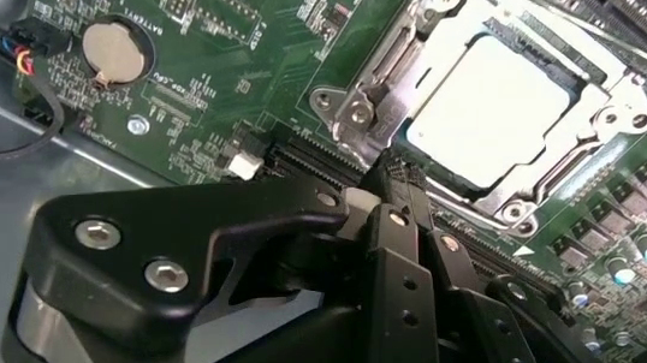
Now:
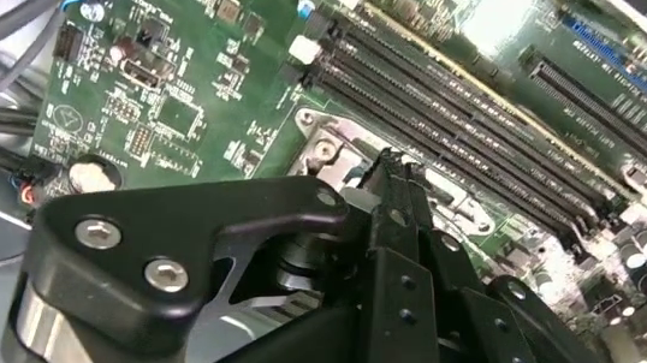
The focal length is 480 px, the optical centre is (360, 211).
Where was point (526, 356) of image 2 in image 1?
on the gripper
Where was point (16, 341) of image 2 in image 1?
on the gripper
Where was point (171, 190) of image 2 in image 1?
on the gripper
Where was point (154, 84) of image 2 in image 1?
out of view
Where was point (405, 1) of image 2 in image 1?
out of view
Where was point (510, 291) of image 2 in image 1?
on the gripper
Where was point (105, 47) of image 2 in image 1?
out of view
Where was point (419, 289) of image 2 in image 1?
on the gripper
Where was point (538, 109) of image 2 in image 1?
out of view
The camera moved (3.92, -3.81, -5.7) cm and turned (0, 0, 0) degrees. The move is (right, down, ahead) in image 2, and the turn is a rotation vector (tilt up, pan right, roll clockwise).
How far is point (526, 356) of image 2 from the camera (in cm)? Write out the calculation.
Same point in image 1: it moves with the camera, so can't triangulate
Estimated depth ≈ 8.7 cm
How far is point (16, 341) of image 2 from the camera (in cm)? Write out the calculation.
Same point in image 1: it moves with the camera, so can't triangulate
Estimated depth ≈ 7.5 cm
